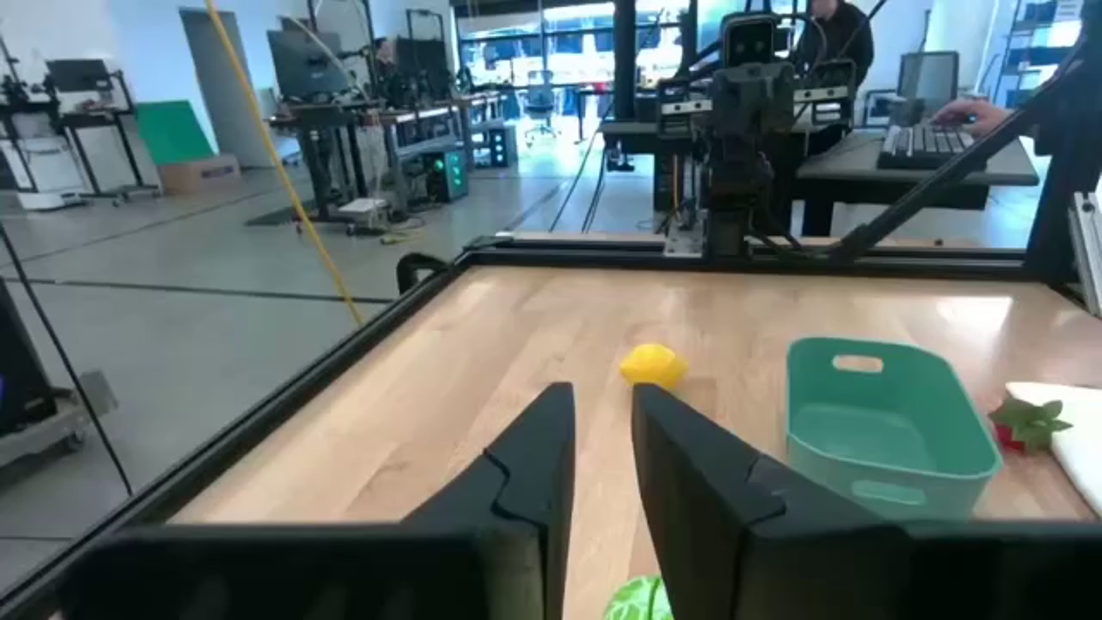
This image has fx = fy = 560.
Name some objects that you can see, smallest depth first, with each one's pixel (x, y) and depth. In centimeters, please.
- green plastic basket: [892, 429]; 39.9 cm
- yellow lemon: [660, 365]; 45.4 cm
- black keyboard: [922, 147]; 96.6 cm
- computer monitor: [303, 69]; 366.2 cm
- computer monitor: [412, 54]; 424.1 cm
- computer monitor: [930, 80]; 447.4 cm
- computer monitor: [68, 76]; 477.9 cm
- office chair: [539, 102]; 485.9 cm
- green board: [171, 131]; 522.8 cm
- cardboard box: [217, 171]; 542.5 cm

